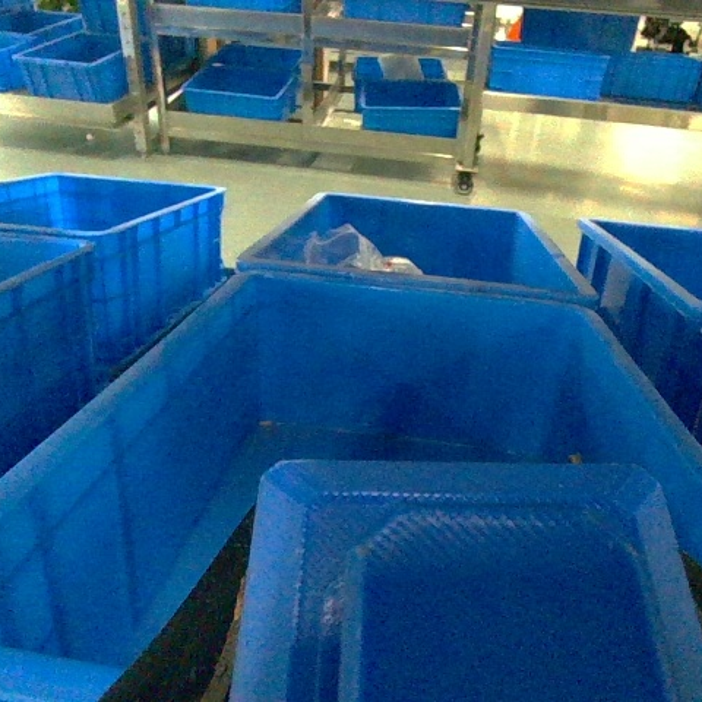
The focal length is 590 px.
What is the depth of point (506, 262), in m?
0.97
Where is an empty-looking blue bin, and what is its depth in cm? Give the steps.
Position in the image: (505, 555)
Endpoints: (247, 581), (685, 581)
Size in pixels = 685 - 247 = 438 px
Real size ≈ 4.9 cm
Distance = focal length * real size / size in pixels = 590 * 4.9 / 438 = 6.6 cm
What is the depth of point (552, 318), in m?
0.53
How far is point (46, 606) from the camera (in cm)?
25.4
